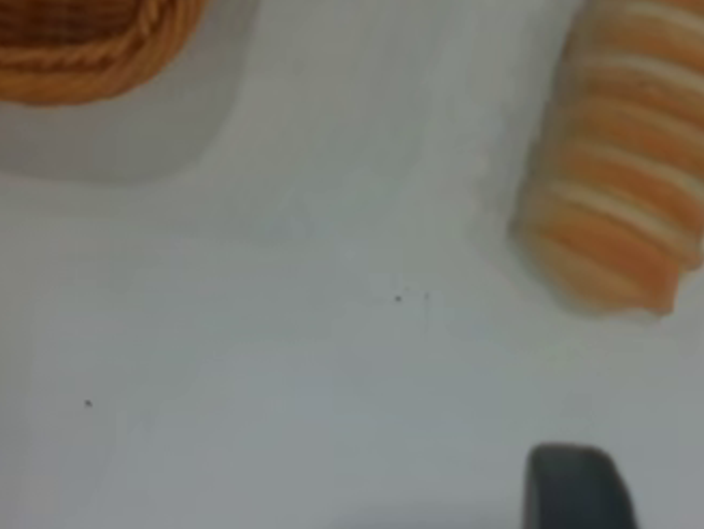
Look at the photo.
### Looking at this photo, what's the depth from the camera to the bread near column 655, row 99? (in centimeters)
39.7 centimeters

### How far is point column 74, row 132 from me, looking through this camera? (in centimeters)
42.8 centimeters

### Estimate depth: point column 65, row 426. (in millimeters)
410 millimeters

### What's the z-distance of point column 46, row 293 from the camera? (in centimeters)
41.8 centimeters

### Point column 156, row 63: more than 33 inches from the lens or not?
no

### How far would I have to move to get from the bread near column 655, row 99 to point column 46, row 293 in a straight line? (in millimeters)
200 millimeters

